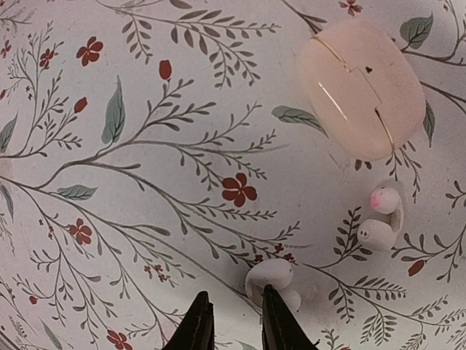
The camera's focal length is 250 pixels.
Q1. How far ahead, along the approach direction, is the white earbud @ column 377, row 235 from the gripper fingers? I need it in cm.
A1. Approximately 0.5 cm

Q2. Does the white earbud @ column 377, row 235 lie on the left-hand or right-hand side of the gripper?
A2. Right

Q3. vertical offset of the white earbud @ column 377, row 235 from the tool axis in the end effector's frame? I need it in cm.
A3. 2.8 cm up

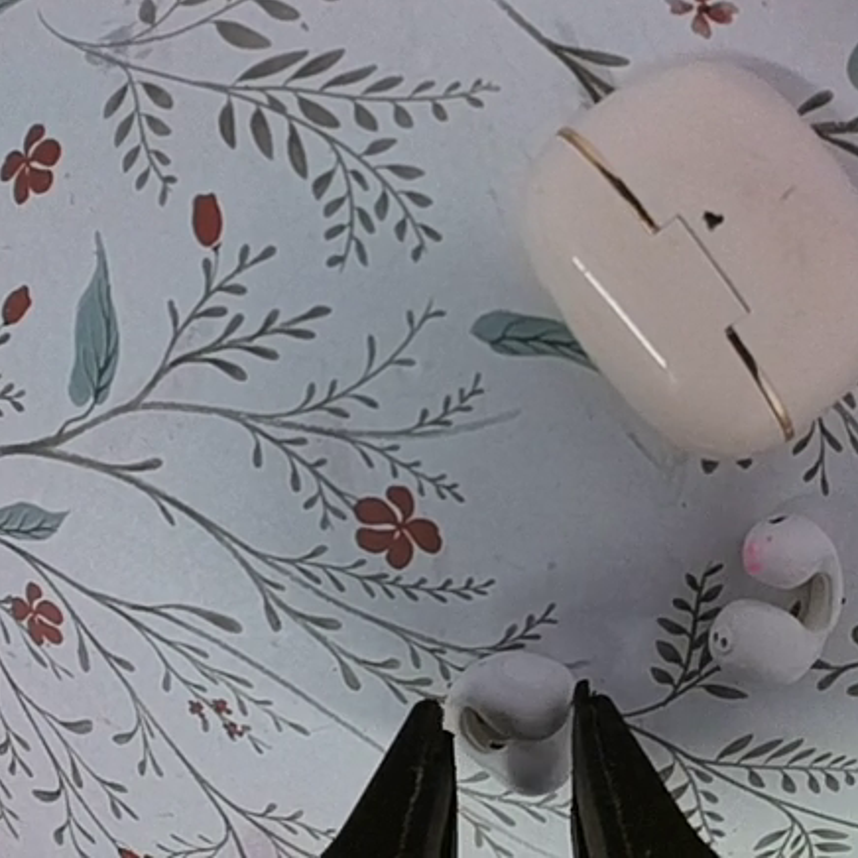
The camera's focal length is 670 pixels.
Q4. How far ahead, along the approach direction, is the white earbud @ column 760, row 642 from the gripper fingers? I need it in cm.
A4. Approximately 0.6 cm

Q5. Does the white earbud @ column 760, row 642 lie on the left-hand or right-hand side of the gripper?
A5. Right

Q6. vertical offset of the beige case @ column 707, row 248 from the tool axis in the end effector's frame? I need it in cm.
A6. 6.8 cm up

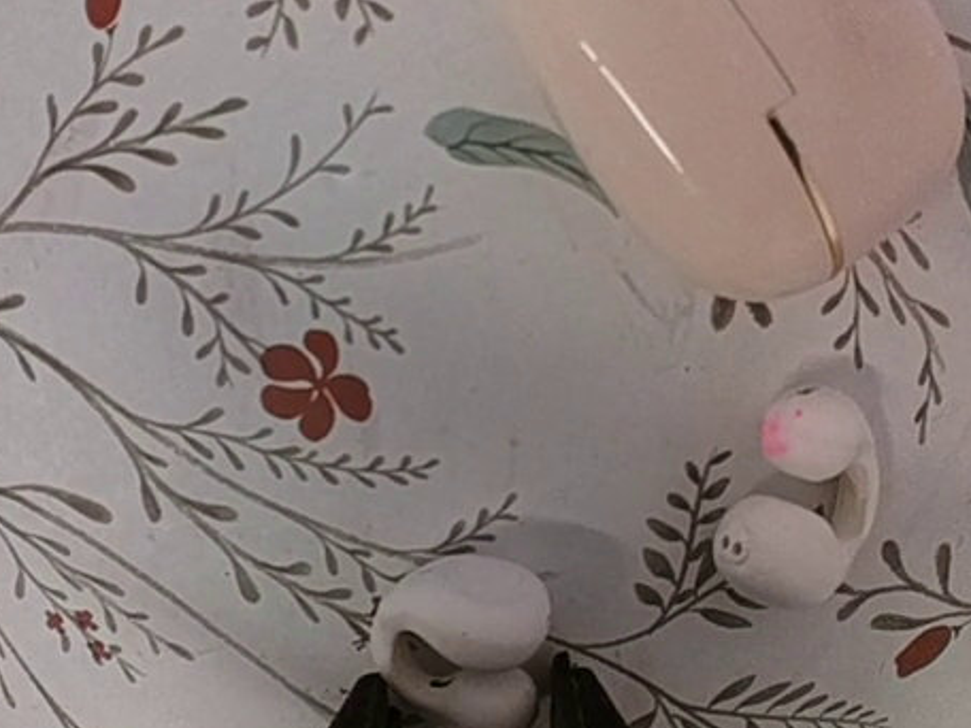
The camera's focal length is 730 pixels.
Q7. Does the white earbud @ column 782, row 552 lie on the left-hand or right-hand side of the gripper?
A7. Right

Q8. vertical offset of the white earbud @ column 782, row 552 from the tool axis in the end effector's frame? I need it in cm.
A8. 3.0 cm up

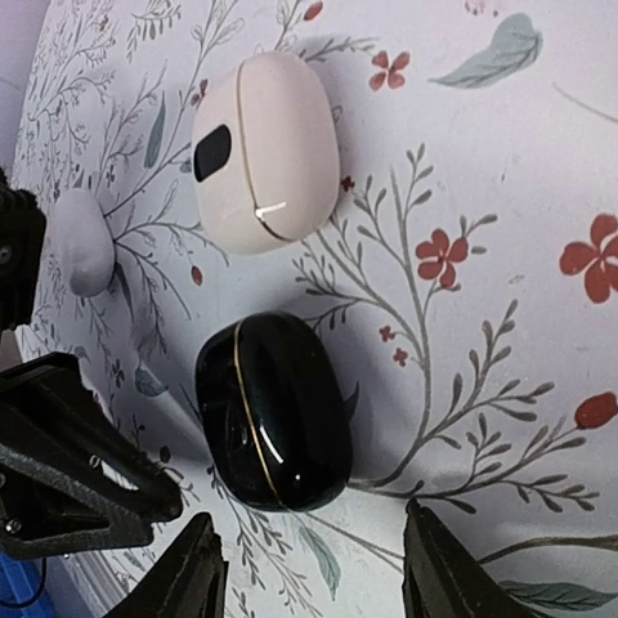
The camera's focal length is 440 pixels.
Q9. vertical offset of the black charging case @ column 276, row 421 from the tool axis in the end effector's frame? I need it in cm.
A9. 2.2 cm up

